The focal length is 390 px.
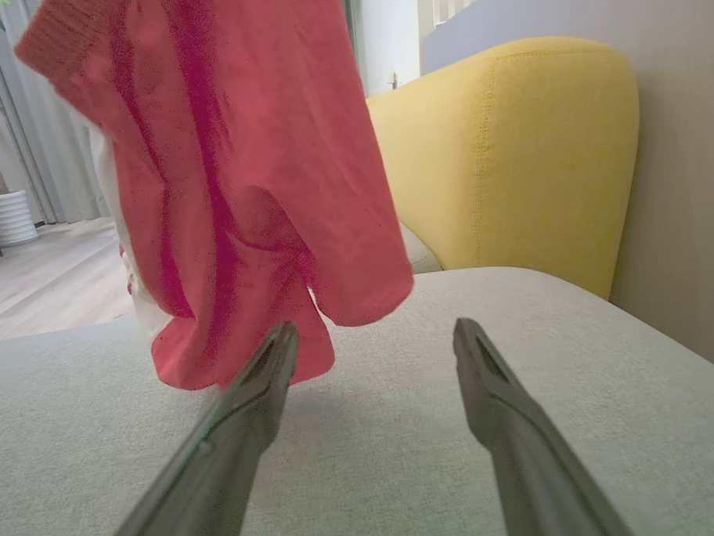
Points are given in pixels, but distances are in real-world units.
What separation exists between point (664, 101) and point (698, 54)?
77mm

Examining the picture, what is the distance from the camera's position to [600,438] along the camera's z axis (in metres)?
0.24

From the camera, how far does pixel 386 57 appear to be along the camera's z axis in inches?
93.46

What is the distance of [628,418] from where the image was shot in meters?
0.25

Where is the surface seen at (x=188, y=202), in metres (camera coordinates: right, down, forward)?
(-0.081, -0.031, 0.190)

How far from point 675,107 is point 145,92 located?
2.432 ft

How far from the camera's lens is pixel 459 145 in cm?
65.9

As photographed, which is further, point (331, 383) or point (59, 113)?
point (59, 113)

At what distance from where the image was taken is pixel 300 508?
0.21 meters

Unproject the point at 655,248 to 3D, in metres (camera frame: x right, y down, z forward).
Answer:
(0.518, -0.034, 0.646)

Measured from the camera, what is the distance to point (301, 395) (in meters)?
0.29

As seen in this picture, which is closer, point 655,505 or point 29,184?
point 655,505

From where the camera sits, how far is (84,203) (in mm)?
3553

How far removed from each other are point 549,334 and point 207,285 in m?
0.31

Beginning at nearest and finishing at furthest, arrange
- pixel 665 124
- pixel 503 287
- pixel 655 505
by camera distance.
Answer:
pixel 655 505, pixel 503 287, pixel 665 124

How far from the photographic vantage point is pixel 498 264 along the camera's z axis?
0.68 meters

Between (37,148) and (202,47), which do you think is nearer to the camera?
(202,47)

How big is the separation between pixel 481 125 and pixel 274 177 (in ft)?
1.73

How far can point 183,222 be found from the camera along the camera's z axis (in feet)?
0.63

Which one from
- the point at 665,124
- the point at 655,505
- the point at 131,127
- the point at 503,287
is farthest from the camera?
the point at 665,124

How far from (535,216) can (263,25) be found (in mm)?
587

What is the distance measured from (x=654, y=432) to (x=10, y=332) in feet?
6.23

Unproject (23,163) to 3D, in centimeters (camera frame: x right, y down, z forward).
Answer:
(-286.2, -89.6, 337.6)
